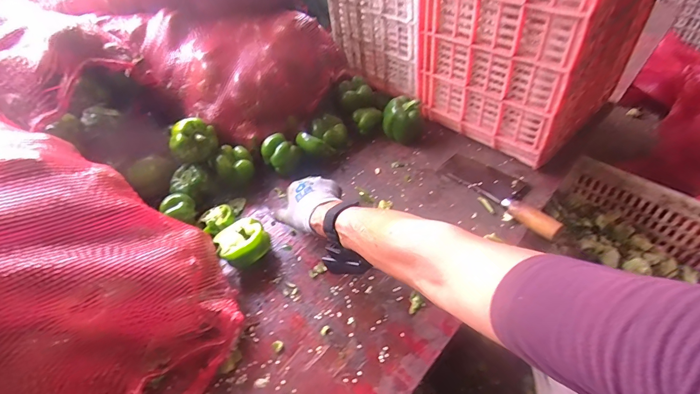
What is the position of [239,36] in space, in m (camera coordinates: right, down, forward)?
(-0.252, -0.366, 0.840)

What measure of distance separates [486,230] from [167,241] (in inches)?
19.94

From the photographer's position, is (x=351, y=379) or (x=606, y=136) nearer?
(x=351, y=379)

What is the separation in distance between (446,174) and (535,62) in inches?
9.85

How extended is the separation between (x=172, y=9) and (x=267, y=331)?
76.5 cm

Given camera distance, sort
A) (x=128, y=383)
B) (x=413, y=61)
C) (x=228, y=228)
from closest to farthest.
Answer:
(x=128, y=383), (x=228, y=228), (x=413, y=61)

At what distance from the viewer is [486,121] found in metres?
0.73

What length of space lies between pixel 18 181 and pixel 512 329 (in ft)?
1.79

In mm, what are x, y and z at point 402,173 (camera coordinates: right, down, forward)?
(107, -48, 756)

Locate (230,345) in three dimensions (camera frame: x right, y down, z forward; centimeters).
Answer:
(-16.8, 20.8, 51.7)

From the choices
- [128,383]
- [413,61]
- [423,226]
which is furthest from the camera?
[413,61]

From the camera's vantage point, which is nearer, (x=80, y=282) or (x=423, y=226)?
(x=423, y=226)

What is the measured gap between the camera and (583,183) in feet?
2.76

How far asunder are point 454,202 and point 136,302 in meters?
0.53

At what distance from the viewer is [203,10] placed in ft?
2.82

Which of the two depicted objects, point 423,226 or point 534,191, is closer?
point 423,226

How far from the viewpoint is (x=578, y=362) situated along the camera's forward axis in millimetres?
240

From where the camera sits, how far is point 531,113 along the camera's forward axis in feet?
2.17

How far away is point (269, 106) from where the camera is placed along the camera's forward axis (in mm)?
762

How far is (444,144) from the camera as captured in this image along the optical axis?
0.80 m

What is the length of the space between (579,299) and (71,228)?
52.8 cm

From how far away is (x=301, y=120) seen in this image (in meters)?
0.80

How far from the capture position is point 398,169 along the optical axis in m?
0.77
